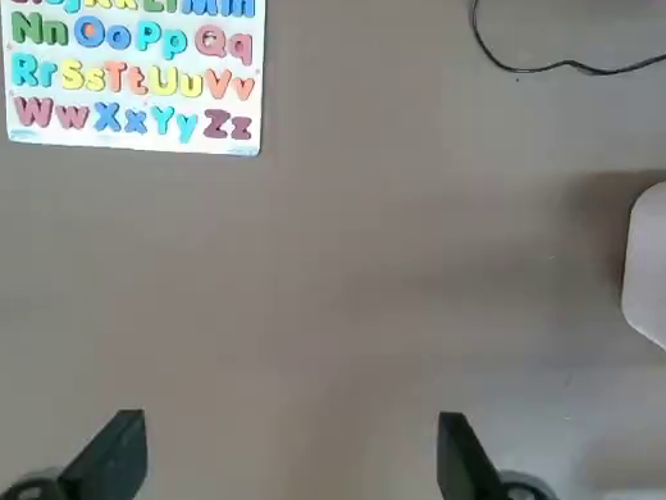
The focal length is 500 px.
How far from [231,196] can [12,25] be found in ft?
1.04

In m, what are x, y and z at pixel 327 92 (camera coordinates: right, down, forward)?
(-0.007, -0.186, 0.591)

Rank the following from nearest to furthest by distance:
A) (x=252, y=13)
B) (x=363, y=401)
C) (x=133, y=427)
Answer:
(x=133, y=427) → (x=252, y=13) → (x=363, y=401)

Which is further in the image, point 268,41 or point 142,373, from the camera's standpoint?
point 142,373

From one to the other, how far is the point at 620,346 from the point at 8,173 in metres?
0.81

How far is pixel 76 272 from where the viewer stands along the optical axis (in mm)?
622

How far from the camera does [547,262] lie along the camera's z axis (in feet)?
2.10

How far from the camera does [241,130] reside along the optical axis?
23.40 inches

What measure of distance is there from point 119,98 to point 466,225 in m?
0.45

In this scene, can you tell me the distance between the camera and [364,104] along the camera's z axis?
0.59 meters

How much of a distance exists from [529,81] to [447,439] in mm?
566

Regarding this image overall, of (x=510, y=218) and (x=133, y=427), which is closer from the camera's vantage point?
(x=133, y=427)

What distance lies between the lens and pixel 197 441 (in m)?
0.67

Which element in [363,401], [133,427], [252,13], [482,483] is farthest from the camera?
[363,401]

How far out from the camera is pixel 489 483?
0.343 feet

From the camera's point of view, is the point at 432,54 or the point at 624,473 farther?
the point at 624,473

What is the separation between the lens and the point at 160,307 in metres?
0.63

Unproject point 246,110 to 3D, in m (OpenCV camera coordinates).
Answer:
(-0.103, -0.165, 0.590)

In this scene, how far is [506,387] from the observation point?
0.67 m

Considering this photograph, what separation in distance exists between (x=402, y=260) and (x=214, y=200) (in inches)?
9.72

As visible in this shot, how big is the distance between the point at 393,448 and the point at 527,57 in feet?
1.74

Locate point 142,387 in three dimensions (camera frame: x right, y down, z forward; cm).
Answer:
(-25.5, 18.5, 65.5)

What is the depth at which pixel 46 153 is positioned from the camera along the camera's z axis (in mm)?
592
